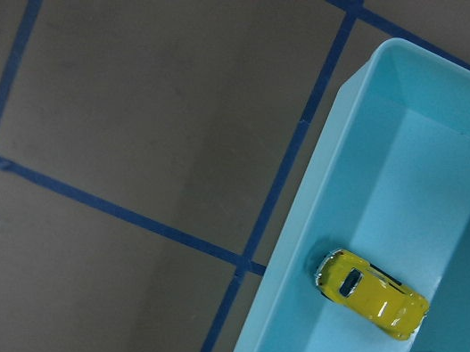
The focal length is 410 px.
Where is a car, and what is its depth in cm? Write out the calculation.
Location: (349, 280)
Edge pixels: (320, 263), (420, 323)
Apparent size = sqrt((420 - 320)^2 + (323 - 263)^2) = 117 px
Physical size ≈ 10.3 cm
Depth = focal length * physical size / apparent size = 410 * 10.3 / 117 = 36.1 cm
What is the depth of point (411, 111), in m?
0.367
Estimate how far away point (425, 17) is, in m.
0.355
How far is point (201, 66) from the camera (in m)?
0.348
